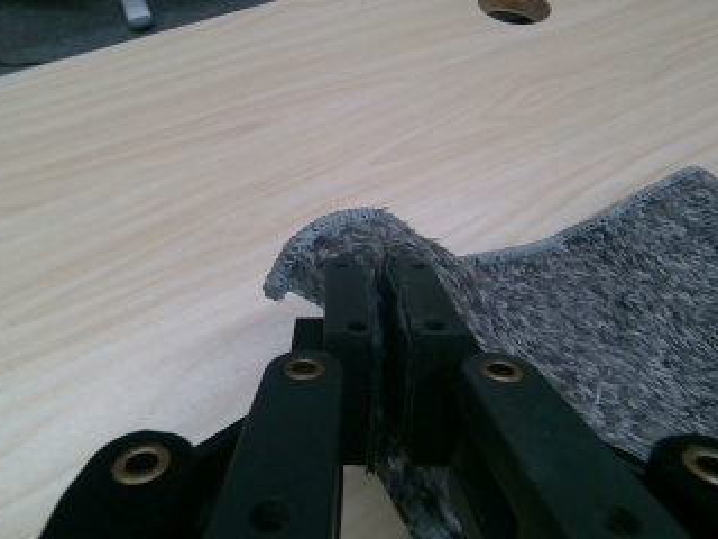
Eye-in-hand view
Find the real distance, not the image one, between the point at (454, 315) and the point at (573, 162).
210 millimetres
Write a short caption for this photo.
Gripper pinching a fuzzy grey cloth
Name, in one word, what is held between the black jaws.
Cloth
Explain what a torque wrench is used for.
A torque wrench is used to tighten bolts or nuts to a specific torque.
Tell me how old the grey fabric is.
I can't tell the fabric's age from the photo.
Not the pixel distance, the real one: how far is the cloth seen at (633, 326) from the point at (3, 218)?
284 millimetres
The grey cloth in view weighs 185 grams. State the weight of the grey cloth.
The grey cloth weighs 185 grams.
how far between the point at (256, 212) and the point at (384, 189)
64 millimetres
